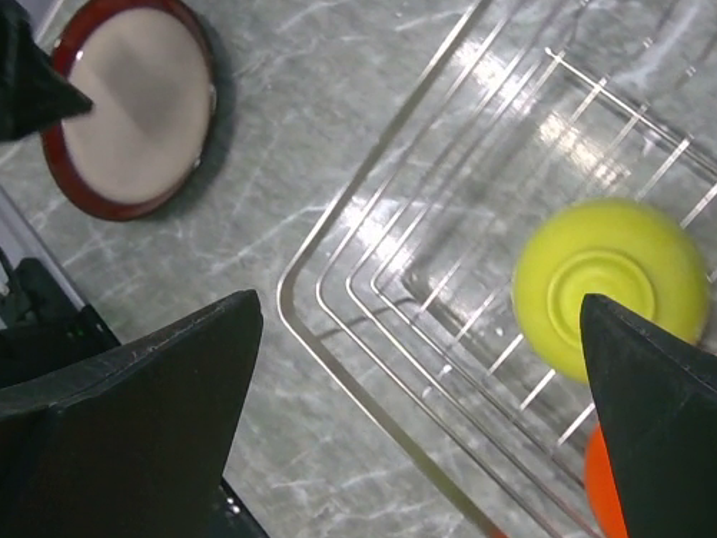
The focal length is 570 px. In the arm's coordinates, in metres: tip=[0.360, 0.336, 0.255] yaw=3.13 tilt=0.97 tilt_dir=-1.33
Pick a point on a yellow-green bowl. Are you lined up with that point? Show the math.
Yellow-green bowl: pixel (621, 251)
Where the gripper would land, going straight down: (535, 282)
Error right in the image ≈ 0.045 m
Error up in the image ≈ 0.017 m
Image right, in the arm's axes = (cos(yaw), sin(yaw)) = (cos(3.13), sin(3.13)) = (-1.000, 0.012)
Image up, in the arm's axes = (-sin(yaw), cos(yaw)) = (-0.012, -1.000)
Move = error right × image right + error up × image up = 0.045 × (-1.000, 0.012) + 0.017 × (-0.012, -1.000) = (-0.045, -0.016) m
New position = tip + move = (0.360, 0.336) + (-0.045, -0.016) = (0.315, 0.320) m
Distance to move = √((-0.045)² + (-0.016)²) = 0.048 m
Lined up (within 0.02 m)? 0.048 ≥ 0.02, so no
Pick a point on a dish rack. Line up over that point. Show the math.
Dish rack: pixel (641, 47)
Where the gripper would land, going straight down: (535, 282)
Error right in the image ≈ 0.055 m
Error up in the image ≈ 0.147 m
Image right, in the arm's axes = (cos(yaw), sin(yaw)) = (cos(3.13), sin(3.13)) = (-1.000, 0.012)
Image up, in the arm's axes = (-sin(yaw), cos(yaw)) = (-0.012, -1.000)
Move = error right × image right + error up × image up = 0.055 × (-1.000, 0.012) + 0.147 × (-0.012, -1.000) = (-0.057, -0.146) m
New position = tip + move = (0.360, 0.336) + (-0.057, -0.146) = (0.303, 0.190) m
Distance to move = √((-0.057)² + (-0.146)²) = 0.157 m
Lined up before the move (within 0.02 m)? 0.157 ≥ 0.02, so no
